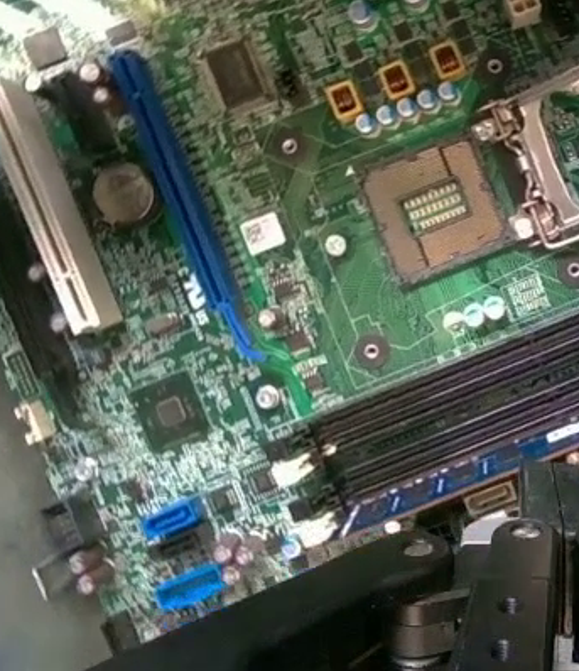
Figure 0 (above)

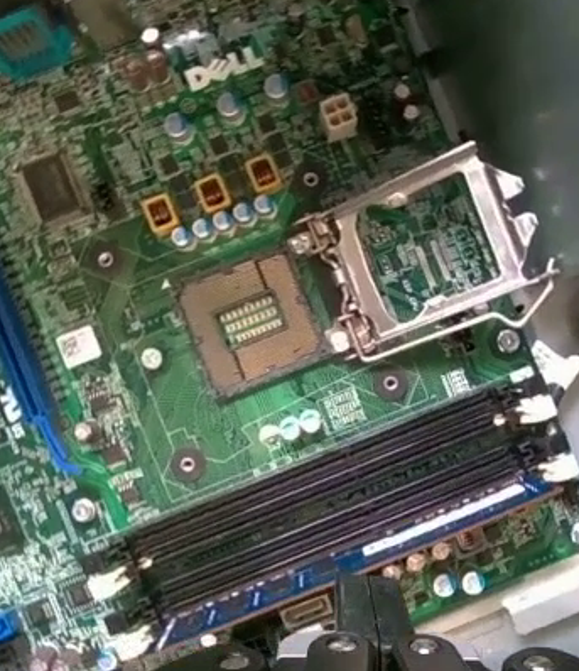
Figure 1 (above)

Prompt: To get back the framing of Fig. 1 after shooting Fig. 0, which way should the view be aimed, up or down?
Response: Up

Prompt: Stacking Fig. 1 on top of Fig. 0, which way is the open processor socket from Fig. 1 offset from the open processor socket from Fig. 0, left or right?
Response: Left

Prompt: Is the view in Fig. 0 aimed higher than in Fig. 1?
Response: No

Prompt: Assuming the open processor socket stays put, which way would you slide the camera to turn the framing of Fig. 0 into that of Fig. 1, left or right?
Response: Right

